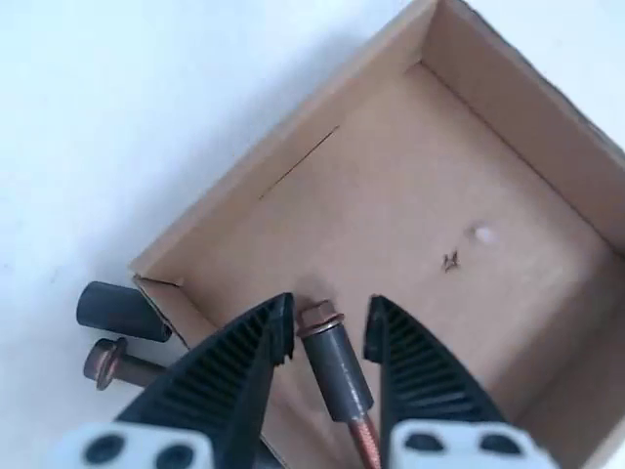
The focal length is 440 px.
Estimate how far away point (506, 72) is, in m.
0.187
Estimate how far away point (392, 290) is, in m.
0.199
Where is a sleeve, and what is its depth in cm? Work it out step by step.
Location: (122, 311)
Opposite edges: (121, 334), (130, 289)
Size in the image = √((130 - 121)² + (334 - 289)²) = 46 px
Actual size ≈ 1.8 cm
Distance = focal length × actual size / size in the image = 440 × 1.8 / 46 = 17.2 cm
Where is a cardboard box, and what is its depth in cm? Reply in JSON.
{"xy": [322, 128], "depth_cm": 19.3}
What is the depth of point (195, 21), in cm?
21.3
